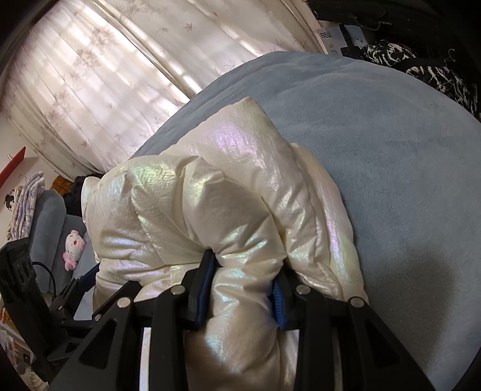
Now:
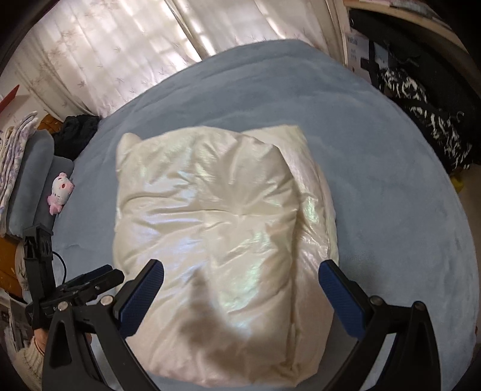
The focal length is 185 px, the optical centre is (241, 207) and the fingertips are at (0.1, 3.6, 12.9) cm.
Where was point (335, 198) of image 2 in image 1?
[346, 190]
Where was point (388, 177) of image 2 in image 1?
[416, 135]
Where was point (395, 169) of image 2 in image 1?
[419, 122]
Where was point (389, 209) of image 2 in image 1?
[437, 178]
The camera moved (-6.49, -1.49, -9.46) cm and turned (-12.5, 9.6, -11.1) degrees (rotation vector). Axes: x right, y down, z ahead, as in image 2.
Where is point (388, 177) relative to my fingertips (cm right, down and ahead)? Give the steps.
Match in image 1: (416, 135)
Lens distortion: large, but it has little effect on this depth
With the camera's turn undone = (416, 135) rotated by (12.5, -9.6, 11.1) degrees = (390, 130)
Parallax in y = 130 - 177 = -47 px
Pixels from centre = 130 - 207 = -77 px
Depth = (focal length * move down - pixels from centre * move ahead) / parallax = (185 * (-1.49) - (-77) * (-9.46)) / (-47) = (-275.65 - 728.42) / (-47) = -1004.07 / (-47) = 21.4 cm
Right of the camera: about 22.4 cm
Down from the camera: about -4.6 cm
From the fingertips = (right, down, depth) - fingertips = (22.4, -4.6, 21.4) - (0.1, 3.6, 12.9) = (22.3, -8.2, 8.5) cm
Between the fingers? no
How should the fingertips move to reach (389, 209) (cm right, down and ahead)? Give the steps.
Match in image 1: (437, 178)
Lens distortion: too large to triangulate
Depth by eye: about 18.9 cm
Right of the camera: about 19.8 cm
Down from the camera: about 0.2 cm
From the fingertips = (right, down, depth) - fingertips = (19.8, 0.2, 18.9) - (0.1, 3.6, 12.9) = (19.7, -3.4, 6.0) cm
Between the fingers? no
